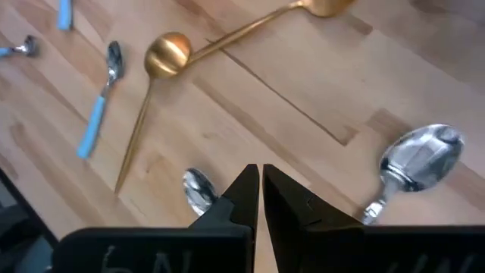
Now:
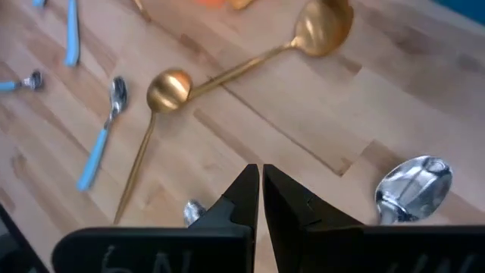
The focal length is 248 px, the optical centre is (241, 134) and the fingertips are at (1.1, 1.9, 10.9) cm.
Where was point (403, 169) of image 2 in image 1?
[412, 137]
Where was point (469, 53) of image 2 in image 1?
out of view
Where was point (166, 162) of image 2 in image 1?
[165, 130]
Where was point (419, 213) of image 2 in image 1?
[425, 182]
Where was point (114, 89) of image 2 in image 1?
[109, 55]
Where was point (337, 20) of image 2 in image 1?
out of view
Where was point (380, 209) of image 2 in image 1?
[383, 179]
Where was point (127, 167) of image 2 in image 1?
[126, 136]
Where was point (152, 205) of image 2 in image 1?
[152, 174]
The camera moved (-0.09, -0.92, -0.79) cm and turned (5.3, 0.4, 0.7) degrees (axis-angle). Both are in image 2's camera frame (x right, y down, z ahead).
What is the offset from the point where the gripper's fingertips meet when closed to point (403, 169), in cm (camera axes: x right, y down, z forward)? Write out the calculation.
In image 1: (412, 137)
Lens distortion: small
With the camera's turn undone = (412, 137) rotated by (-5.3, -0.4, -0.7) degrees = (410, 158)
Parallax in y = 158 − 169 = -11 px
Pixels from centre = 158 − 134 = 24 px
Depth = (focal length × move down − pixels from centre × move ahead) / parallax = (248 × (-0.92) − 24 × (-0.79)) / (-11) = (-228.16 − (-18.96)) / (-11) = -209.2 / (-11) = 19.0 cm
Right of the camera ≈ 12.6 cm
Down from the camera ≈ 2.7 cm
From the fingertips = (right, down, depth) − fingertips = (12.6, 2.7, 19.0) − (1.1, 1.9, 10.9) = (11.5, 0.8, 8.1) cm
Would closing now pinch that exact spot? no
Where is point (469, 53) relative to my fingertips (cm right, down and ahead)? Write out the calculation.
In image 1: out of view, so can't triangulate
Estimated depth ≈ 18.3 cm
Right of the camera ≈ 17.1 cm
Down from the camera ≈ -6.0 cm
From the fingertips = (right, down, depth) − fingertips = (17.1, -6.0, 18.3) − (1.1, 1.9, 10.9) = (16.0, -7.9, 7.4) cm
Would closing now pinch that exact spot? no
